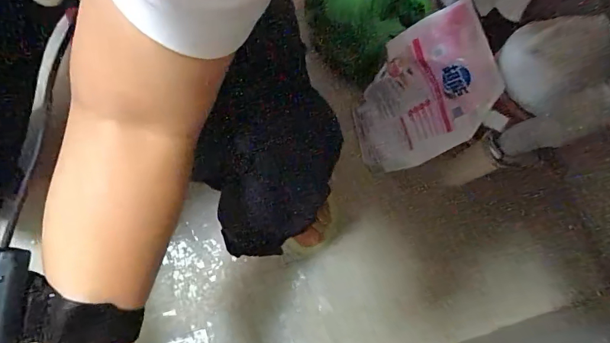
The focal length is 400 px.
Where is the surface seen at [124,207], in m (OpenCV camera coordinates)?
(-0.114, 0.023, 0.246)

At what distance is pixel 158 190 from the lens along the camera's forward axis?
0.250 meters

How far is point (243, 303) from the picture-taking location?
0.657 m

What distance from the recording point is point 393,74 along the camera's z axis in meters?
0.675

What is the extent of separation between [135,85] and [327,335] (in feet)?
1.771

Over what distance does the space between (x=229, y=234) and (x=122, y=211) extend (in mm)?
239

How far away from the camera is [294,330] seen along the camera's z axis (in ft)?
2.135

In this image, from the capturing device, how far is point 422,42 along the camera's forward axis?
62.9 cm

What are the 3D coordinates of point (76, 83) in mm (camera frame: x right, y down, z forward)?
(-147, -56, 249)

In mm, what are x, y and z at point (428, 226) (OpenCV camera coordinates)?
(205, 94, 691)

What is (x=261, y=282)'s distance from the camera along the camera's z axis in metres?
0.668

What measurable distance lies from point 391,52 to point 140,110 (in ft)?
1.674

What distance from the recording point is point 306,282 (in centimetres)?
67.2

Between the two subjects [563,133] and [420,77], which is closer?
[563,133]

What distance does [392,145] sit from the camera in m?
0.697

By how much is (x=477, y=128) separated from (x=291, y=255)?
34.6 centimetres

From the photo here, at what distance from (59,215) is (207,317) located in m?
0.445

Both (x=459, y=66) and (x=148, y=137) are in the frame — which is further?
(x=459, y=66)

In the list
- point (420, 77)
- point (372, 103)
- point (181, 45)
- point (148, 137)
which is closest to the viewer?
point (181, 45)

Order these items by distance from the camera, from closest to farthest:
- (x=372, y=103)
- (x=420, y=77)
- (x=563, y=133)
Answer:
(x=563, y=133) → (x=420, y=77) → (x=372, y=103)

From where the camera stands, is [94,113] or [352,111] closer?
[94,113]

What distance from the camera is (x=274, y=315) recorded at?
65.7cm

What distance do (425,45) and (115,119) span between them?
50.8cm
